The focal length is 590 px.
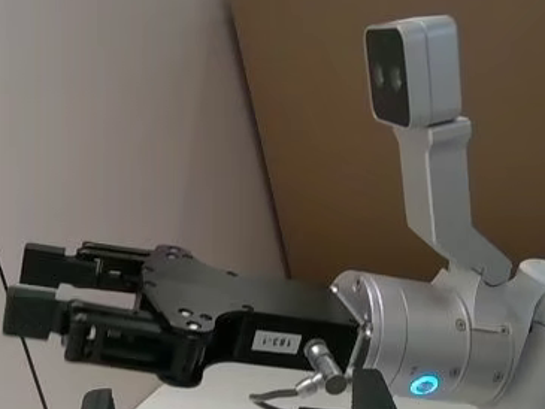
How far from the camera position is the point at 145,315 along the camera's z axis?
0.234 meters

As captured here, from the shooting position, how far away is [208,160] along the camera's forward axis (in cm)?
87.9

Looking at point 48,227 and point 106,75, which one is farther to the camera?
point 106,75

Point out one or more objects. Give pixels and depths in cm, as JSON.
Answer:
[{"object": "brown panel", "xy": [508, 109], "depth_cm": 81.8}]

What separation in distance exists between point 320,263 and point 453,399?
0.704m

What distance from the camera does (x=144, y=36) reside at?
2.529 feet

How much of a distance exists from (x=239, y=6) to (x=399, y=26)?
2.479 feet

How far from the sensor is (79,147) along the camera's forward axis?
25.19 inches

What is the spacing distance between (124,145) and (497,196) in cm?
51.5

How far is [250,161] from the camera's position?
1003 millimetres

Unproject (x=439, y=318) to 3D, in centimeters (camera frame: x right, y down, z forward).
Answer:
(7.7, 5.3, 28.4)

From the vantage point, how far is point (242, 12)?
958mm

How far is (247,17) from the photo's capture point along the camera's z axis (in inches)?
37.62

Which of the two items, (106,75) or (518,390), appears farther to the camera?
(106,75)

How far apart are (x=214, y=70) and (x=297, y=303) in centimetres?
71.3

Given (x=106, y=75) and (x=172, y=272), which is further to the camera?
(x=106, y=75)

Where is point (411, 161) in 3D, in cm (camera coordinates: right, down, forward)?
(6.3, -2.0, 27.9)

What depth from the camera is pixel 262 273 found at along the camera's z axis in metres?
0.990
